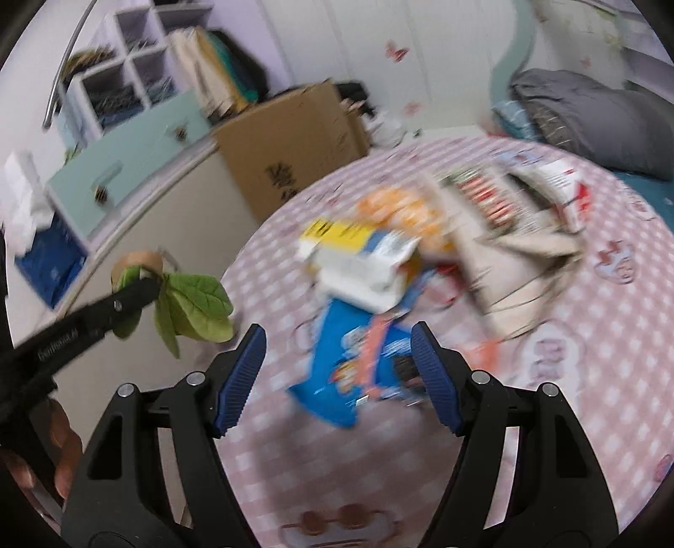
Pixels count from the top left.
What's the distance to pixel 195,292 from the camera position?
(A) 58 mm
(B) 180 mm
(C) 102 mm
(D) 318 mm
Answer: (B)
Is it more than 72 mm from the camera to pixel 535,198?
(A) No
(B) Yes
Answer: (B)
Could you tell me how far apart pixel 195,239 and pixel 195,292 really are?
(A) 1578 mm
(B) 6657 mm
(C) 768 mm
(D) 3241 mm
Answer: (C)
